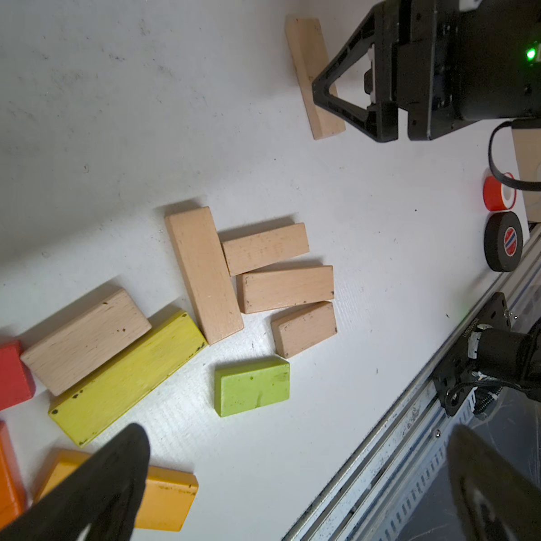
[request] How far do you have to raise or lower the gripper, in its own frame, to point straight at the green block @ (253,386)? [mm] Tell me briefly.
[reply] The gripper should go 93 millimetres down.
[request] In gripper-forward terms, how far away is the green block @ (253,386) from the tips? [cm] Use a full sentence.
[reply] Only counting the approach direction, the green block @ (253,386) is forward of the fingertip plane by 10.8 centimetres.
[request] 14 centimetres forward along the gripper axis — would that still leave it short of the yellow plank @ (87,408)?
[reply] No
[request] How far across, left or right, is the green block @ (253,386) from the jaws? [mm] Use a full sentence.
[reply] I need to move sideways to line up with the green block @ (253,386), and the move is 35 millimetres left.
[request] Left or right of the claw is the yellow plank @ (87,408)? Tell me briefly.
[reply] The yellow plank @ (87,408) lies to the gripper's left.
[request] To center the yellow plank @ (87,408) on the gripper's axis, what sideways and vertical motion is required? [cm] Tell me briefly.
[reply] The gripper should go 12.4 centimetres left and 6.0 centimetres down.
